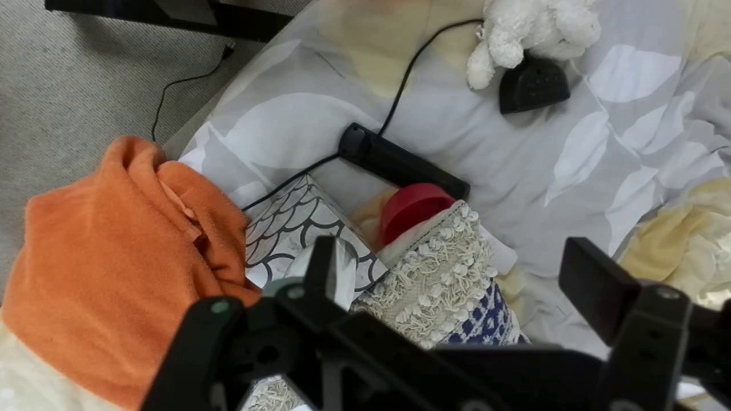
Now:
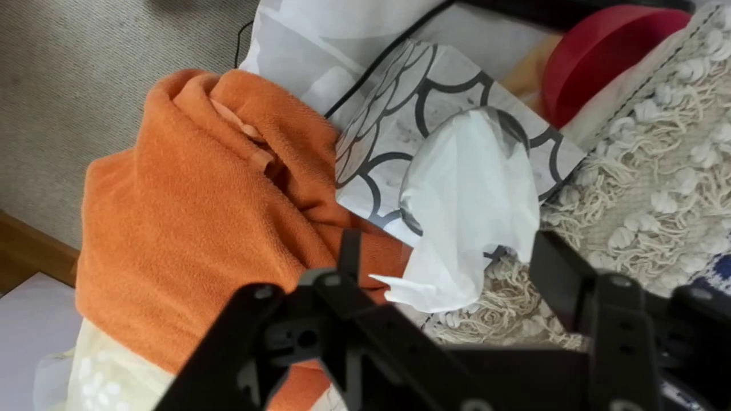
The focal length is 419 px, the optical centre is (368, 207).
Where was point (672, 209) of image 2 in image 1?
[428, 304]
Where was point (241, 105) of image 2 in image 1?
[183, 191]
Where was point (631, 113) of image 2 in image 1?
[417, 249]
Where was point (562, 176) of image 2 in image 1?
[374, 278]
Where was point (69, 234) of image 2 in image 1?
out of view
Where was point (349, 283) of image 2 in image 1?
on the gripper
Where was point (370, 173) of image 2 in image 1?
[269, 263]
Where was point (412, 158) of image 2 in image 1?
[294, 258]
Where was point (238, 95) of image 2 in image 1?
[182, 183]
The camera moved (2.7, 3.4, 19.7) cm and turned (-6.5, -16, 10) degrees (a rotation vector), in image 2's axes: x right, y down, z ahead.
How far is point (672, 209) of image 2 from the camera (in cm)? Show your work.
In image 1: (428, 304)
Lens distortion: small
Corrected for the turn = (428, 304) rotated by (6.5, 16, -10) degrees = (566, 238)
Disparity in x = 566 - 672 = -106 px
Pixels from centre = 566 - 368 = 198 px
Depth = (focal length × move right - pixels from centre × move ahead) / disparity = (419 × 2.7 - 198 × 19.7) / (-106) = (1131.3 - 3900.6) / (-106) = -2769.3 / (-106) = 26.1 cm
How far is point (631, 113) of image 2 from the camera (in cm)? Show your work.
In image 1: (417, 249)
Lens distortion: small
Corrected for the turn = (417, 249) rotated by (6.5, 16, -10) degrees = (545, 182)
Disparity in x = 545 - 631 = -86 px
Pixels from centre = 545 - 368 = 177 px
Depth = (focal length × move right - pixels from centre × move ahead) / disparity = (419 × 2.7 - 177 × 19.7) / (-86) = (1131.3 - 3486.9) / (-86) = -2355.6 / (-86) = 27.4 cm
